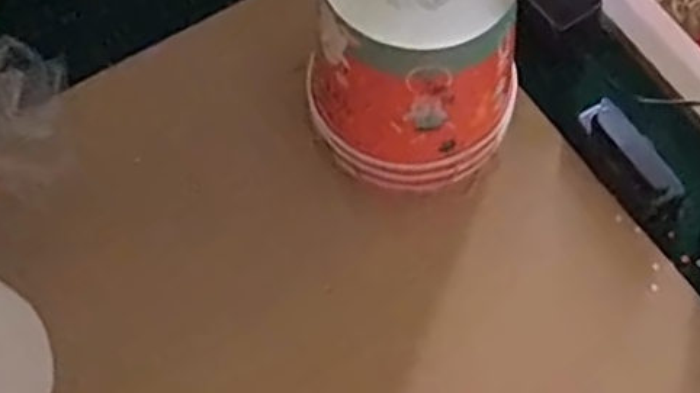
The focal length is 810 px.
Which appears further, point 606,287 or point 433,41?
point 606,287

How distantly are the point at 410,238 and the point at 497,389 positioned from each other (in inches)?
5.29

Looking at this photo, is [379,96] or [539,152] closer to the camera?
[379,96]

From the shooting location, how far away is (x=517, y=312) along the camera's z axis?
62.2cm

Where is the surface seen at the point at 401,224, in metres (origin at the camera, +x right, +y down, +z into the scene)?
(0.042, 0.022, 0.650)

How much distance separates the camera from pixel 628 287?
0.603m

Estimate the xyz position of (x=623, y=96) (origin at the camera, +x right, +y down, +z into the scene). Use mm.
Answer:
(232, -85, 668)

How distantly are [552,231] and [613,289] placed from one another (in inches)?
2.50

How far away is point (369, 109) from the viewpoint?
561 millimetres

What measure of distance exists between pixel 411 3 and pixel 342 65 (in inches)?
2.49

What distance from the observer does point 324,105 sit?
60.3 cm

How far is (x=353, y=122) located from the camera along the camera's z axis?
586 mm

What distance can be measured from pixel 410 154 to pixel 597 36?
0.700ft

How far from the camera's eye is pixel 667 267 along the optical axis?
1.988 ft

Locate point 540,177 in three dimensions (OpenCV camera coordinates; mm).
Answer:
(152, -15, 634)

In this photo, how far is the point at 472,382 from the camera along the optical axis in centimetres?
62.3

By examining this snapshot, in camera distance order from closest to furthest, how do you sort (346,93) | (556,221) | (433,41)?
(433,41) → (346,93) → (556,221)

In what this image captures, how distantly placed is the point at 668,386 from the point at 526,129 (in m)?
0.225

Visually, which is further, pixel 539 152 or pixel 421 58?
pixel 539 152

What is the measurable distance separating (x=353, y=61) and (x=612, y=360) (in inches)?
11.59

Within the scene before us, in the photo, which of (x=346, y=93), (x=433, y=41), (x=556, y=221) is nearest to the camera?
(x=433, y=41)

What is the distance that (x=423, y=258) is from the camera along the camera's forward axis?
0.643 m

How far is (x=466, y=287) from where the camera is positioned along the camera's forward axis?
0.634 m
